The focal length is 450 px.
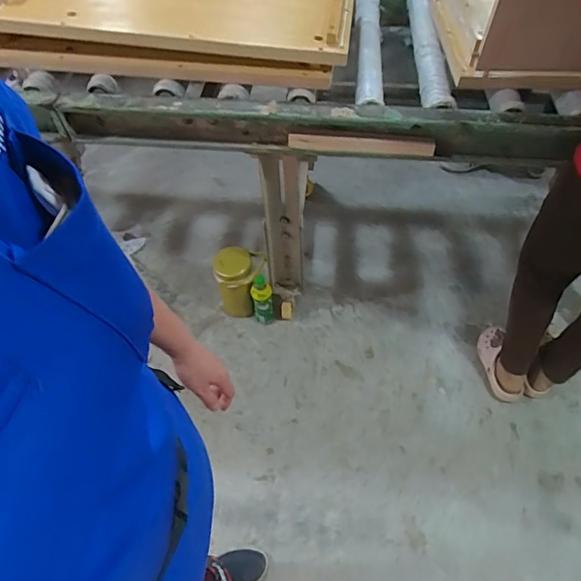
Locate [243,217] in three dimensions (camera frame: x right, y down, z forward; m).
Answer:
(-0.178, -0.279, 1.746)

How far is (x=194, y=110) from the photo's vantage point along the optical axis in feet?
3.029

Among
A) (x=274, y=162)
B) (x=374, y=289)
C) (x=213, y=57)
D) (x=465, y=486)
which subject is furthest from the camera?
(x=374, y=289)

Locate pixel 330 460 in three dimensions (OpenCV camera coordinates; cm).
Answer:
(11.3, 47.3, 124.1)

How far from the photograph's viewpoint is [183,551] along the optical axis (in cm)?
35.4

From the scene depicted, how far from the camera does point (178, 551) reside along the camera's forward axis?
349mm

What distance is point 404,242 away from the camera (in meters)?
1.706

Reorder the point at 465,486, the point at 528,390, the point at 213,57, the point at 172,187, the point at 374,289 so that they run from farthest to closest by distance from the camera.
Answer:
the point at 172,187 > the point at 374,289 > the point at 528,390 > the point at 465,486 > the point at 213,57

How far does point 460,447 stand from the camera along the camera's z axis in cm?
124.7

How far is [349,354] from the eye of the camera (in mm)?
1439

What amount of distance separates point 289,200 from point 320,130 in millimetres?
247

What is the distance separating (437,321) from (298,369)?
1.618 feet

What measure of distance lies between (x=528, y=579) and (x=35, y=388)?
1.289 metres

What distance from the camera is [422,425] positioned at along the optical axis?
4.231ft

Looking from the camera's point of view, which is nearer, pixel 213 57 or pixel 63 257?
pixel 63 257

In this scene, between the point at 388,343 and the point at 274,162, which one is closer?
the point at 274,162

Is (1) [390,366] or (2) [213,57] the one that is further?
(1) [390,366]

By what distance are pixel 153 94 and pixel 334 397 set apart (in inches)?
37.19

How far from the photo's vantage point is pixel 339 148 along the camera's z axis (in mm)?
995

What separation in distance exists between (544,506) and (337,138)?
3.542ft

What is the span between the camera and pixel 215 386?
25.22 inches

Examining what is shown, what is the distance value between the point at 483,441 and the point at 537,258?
541 mm

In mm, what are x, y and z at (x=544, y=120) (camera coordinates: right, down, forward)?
(527, -351, 930)
